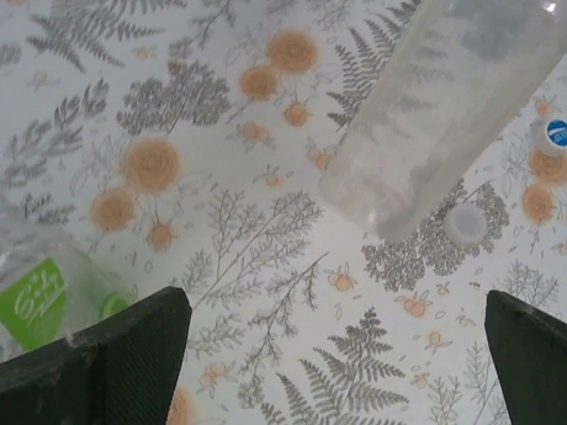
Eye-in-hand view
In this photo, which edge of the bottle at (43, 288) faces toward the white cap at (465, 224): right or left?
right
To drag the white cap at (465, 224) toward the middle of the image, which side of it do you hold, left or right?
left
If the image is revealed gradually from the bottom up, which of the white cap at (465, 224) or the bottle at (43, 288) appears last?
the white cap
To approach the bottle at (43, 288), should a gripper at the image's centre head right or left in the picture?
left
